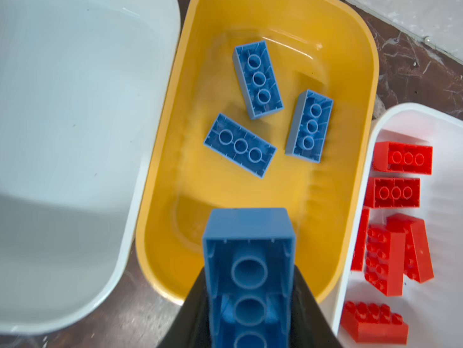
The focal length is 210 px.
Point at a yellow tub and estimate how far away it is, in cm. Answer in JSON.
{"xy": [248, 4], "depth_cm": 18.9}
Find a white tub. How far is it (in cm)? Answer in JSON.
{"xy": [62, 41], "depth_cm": 18.8}
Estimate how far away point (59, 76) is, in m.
0.188
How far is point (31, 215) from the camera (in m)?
0.183
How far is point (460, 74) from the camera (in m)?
0.294
